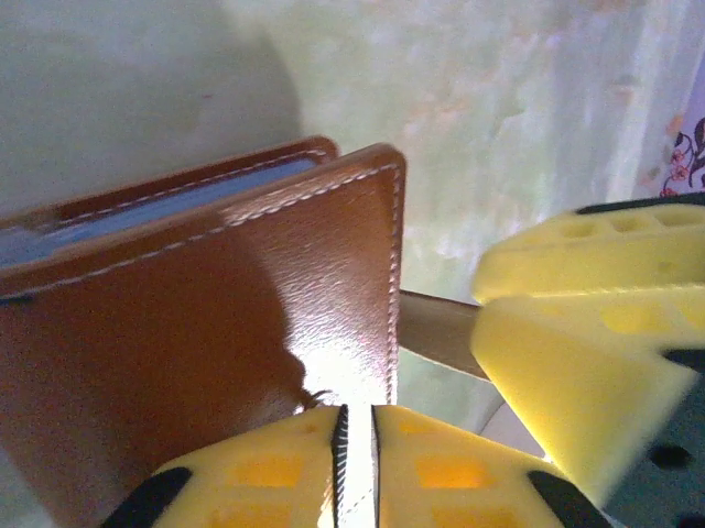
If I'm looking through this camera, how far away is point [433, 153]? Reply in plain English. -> Point [433, 153] sits 14.0 centimeters from the camera.
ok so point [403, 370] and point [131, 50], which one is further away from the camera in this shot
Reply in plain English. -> Given point [403, 370] and point [131, 50], the farther one from the lens is point [403, 370].
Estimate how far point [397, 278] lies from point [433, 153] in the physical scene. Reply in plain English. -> In the real scene, point [433, 153] and point [397, 278] are separated by 6.3 centimeters, point to point.
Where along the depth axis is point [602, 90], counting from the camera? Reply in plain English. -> In camera coordinates, point [602, 90] has a depth of 24.3 centimeters.
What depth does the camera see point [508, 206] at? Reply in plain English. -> Judging by eye, point [508, 206] is 19.4 centimeters from the camera.
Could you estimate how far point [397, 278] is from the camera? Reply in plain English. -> In this image, the depth of point [397, 278] is roughly 9.4 centimeters.
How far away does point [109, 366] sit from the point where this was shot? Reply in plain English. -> The distance from the camera to point [109, 366] comes out to 6.2 centimeters.
